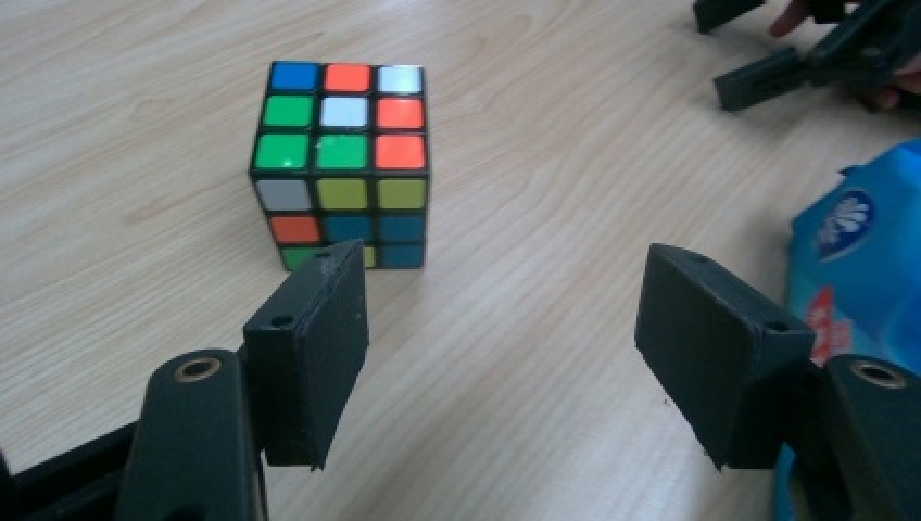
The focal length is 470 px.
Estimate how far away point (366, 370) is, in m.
0.170
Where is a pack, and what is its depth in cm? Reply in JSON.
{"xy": [859, 250], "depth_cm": 17.0}
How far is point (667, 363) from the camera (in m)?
0.092
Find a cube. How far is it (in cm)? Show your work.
Position in the image: (342, 163)
Endpoints: (253, 164), (429, 164)
Apparent size = 429 - 253 = 176 px
Actual size ≈ 5.3 cm
Depth = focal length * actual size / apparent size = 470 * 5.3 / 176 = 14.2 cm
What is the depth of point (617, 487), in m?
0.159
